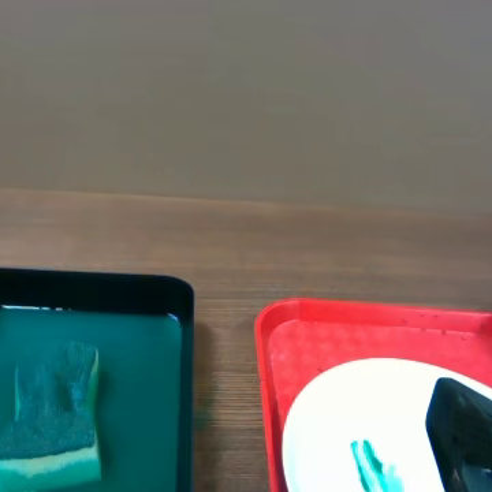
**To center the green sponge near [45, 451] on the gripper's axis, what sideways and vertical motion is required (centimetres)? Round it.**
left: 9, then down: 13

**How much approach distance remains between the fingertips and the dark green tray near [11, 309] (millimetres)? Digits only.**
244

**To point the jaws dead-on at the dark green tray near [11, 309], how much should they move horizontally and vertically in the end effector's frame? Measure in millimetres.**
left: 168, then down: 142

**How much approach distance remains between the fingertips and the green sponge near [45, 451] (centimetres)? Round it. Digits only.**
9

